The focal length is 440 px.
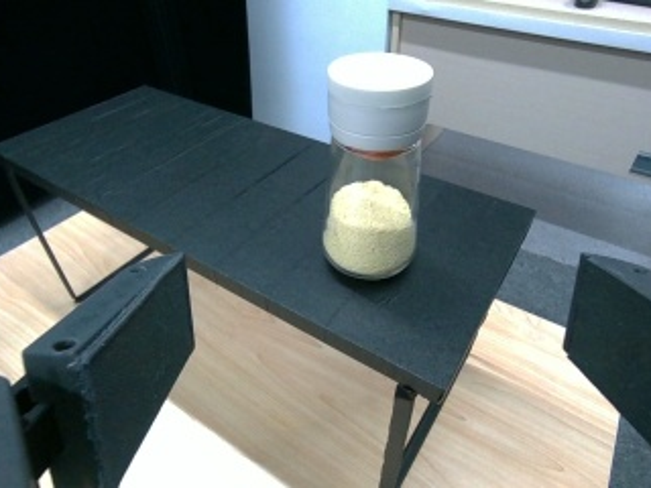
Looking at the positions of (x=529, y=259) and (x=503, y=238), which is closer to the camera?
(x=503, y=238)

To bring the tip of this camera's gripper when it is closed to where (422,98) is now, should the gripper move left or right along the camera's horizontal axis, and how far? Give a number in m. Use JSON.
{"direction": "right", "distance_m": 0.040}

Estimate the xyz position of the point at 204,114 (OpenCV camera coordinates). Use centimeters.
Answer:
(-14.7, -15.7, 54.2)

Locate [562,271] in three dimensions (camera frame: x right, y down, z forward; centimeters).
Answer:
(90.9, 10.6, 166.1)

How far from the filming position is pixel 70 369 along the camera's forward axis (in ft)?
0.20

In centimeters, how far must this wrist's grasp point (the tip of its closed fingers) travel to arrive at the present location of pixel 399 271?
20.7

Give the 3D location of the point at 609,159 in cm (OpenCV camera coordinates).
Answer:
(99.3, -29.5, 150.7)

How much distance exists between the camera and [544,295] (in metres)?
1.57

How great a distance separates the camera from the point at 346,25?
5.796 feet

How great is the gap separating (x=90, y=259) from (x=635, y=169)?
1.65m

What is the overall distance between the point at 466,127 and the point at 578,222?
647mm

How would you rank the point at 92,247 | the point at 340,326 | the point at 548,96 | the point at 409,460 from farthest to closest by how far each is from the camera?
1. the point at 548,96
2. the point at 92,247
3. the point at 409,460
4. the point at 340,326

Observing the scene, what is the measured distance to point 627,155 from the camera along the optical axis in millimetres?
1465

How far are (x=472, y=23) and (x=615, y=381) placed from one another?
5.424 feet

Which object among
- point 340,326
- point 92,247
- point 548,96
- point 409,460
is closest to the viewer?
point 340,326

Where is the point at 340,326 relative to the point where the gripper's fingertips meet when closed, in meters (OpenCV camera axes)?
(-0.002, 0.047, 0.178)

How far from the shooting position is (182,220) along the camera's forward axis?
0.38 meters

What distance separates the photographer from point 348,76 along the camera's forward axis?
0.24m

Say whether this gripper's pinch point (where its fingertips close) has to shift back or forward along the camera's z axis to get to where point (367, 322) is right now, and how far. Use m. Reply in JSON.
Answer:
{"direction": "forward", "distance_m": 0.181}

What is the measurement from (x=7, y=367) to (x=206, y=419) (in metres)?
0.26

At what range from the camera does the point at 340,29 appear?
1.79m

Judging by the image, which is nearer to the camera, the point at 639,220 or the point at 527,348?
the point at 527,348

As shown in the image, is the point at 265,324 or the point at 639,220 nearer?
the point at 265,324

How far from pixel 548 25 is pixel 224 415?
1461 mm

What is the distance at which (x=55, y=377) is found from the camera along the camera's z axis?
63 millimetres

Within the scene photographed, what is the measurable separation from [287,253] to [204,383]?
26.7cm

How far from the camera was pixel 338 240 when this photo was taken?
0.30 meters
